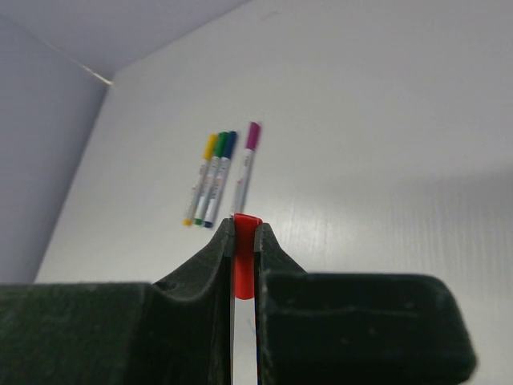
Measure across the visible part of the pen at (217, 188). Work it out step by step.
Real size: about 14.0 cm
Opposite edges: (207, 227), (233, 131)
Size in pixels = sqrt((233 - 207)^2 + (227 - 131)^2) = 99 px
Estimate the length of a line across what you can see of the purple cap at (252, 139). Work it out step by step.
Real size: about 3.9 cm
Opposite edges: (251, 149), (256, 122)
Size in pixels = sqrt((256 - 251)^2 + (149 - 122)^2) = 27 px
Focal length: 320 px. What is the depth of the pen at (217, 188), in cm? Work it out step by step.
Depth = focal length * real size / size in pixels = 320 * 14.0 / 99 = 45.3 cm
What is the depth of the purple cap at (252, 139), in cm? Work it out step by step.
Depth = focal length * real size / size in pixels = 320 * 3.9 / 27 = 46.2 cm
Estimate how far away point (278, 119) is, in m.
0.419
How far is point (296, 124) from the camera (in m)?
0.397
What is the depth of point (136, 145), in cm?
61.2
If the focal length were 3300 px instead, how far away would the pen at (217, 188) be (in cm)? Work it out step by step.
Depth = focal length * real size / size in pixels = 3300 * 14.0 / 99 = 466.7 cm
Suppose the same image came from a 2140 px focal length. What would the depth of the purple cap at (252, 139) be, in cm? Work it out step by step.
Depth = focal length * real size / size in pixels = 2140 * 3.9 / 27 = 309.1 cm
